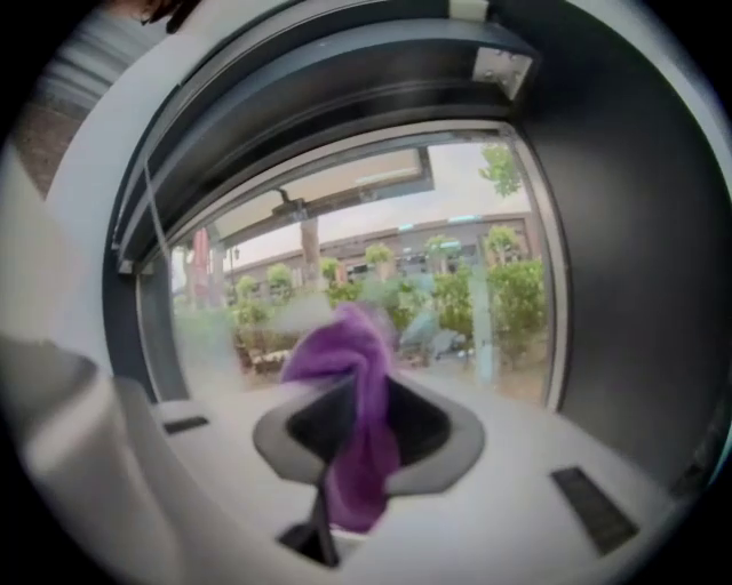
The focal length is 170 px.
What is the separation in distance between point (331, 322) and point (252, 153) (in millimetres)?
167

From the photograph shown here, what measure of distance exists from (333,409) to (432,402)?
4.9cm

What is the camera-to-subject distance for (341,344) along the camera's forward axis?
10.5 centimetres

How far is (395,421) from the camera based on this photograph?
0.286 feet

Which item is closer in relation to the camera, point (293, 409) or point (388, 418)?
point (293, 409)

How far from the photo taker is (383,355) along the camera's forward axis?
10.3 cm

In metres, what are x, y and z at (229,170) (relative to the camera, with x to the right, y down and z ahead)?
(-0.139, -0.117, 0.123)

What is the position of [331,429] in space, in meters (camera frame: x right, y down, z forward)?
(-0.019, 0.071, 0.072)

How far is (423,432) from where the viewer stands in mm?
64

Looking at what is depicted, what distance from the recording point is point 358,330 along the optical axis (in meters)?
0.10

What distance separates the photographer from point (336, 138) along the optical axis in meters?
0.12

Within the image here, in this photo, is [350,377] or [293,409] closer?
[293,409]

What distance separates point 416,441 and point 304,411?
5.7cm

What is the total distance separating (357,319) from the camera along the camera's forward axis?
0.11 m

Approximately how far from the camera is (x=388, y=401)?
0.10m

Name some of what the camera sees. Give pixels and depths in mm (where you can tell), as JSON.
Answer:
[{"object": "dark blind housing", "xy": [343, 86]}, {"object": "window glass", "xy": [458, 309]}, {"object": "purple cloth", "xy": [372, 394], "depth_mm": 98}]
